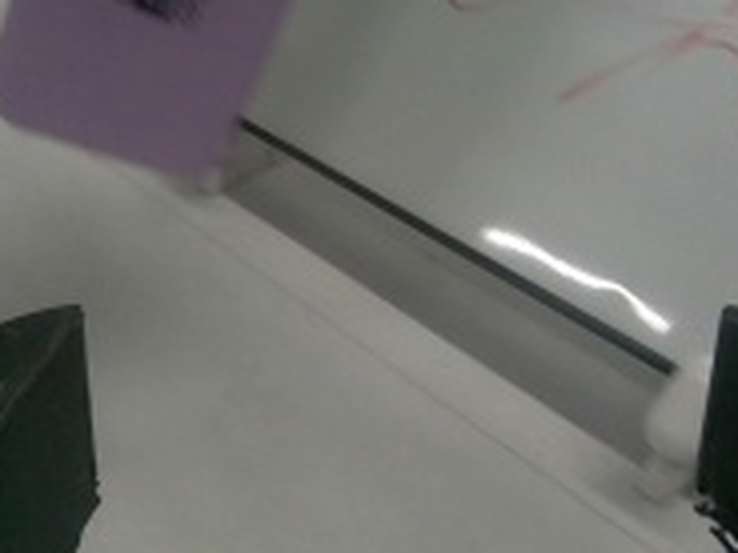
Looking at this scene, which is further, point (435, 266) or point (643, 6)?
point (435, 266)

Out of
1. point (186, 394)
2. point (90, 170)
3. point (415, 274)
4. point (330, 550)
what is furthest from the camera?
point (90, 170)

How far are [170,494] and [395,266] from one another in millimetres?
97

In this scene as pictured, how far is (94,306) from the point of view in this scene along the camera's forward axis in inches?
9.81

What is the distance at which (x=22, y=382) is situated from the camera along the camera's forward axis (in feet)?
0.26

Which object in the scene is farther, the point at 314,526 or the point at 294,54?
the point at 294,54

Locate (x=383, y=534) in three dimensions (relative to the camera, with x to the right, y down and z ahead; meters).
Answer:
(0.003, 0.058, 0.193)

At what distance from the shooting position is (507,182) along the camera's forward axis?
21.8 cm

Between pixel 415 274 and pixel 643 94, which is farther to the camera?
pixel 415 274

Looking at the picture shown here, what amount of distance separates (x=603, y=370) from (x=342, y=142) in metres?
0.09

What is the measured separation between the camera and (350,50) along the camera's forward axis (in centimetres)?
24.9

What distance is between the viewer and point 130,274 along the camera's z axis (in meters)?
0.26

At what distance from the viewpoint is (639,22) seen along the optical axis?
8.02 inches

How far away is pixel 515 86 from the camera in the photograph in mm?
219

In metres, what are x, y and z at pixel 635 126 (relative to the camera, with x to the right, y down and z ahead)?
(0.060, -0.034, 0.202)

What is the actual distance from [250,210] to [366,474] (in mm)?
109

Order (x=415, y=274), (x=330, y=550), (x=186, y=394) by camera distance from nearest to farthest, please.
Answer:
1. (x=330, y=550)
2. (x=186, y=394)
3. (x=415, y=274)

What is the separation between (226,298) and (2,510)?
0.18m

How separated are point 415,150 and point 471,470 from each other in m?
0.09

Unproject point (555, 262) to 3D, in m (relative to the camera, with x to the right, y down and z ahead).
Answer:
(0.044, -0.003, 0.208)

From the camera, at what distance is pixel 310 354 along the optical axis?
233mm

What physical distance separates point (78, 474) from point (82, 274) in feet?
0.59

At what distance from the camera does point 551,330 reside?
23.8 centimetres
